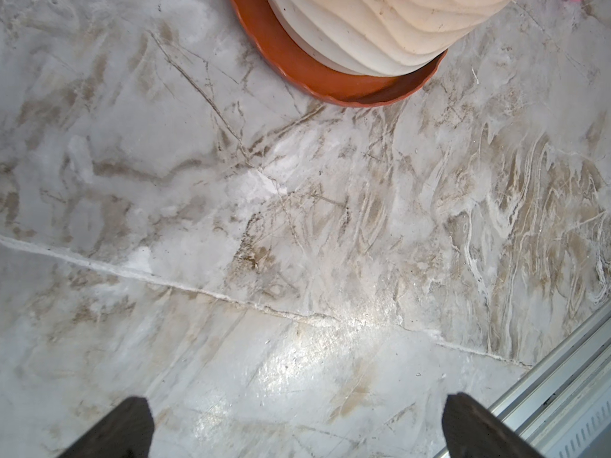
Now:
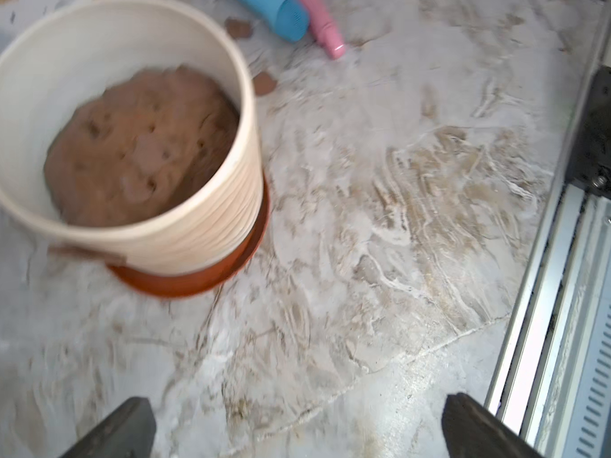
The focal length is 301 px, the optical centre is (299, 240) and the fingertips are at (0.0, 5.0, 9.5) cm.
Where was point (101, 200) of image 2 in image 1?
out of view
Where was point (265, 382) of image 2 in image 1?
[300, 251]
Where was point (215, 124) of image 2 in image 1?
out of view
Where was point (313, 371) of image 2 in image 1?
[354, 281]
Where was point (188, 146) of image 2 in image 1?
out of view
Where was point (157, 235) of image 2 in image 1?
out of view
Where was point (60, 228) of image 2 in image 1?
out of view
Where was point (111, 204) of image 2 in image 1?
out of view
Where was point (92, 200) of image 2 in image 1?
out of view
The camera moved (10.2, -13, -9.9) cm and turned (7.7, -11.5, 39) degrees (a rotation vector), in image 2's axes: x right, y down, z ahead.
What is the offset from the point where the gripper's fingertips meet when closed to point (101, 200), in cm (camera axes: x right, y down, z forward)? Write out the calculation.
In image 1: out of view, so can't triangulate
Estimated depth ≈ 26.7 cm
Right of the camera ≈ -17.6 cm
Down from the camera ≈ -3.4 cm
Offset = (right, down, depth) − fingertips = (-17.6, -3.4, 26.7) − (0.0, 5.0, 9.5) = (-17.6, -8.4, 17.2) cm
Between the fingers? no
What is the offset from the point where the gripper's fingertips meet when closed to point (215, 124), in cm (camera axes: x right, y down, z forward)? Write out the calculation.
In image 1: out of view, so can't triangulate
Estimated depth ≈ 29.4 cm
Right of the camera ≈ -8.1 cm
Down from the camera ≈ -10.6 cm
Offset = (right, down, depth) − fingertips = (-8.1, -10.6, 29.4) − (0.0, 5.0, 9.5) = (-8.1, -15.6, 19.9) cm
Between the fingers? no
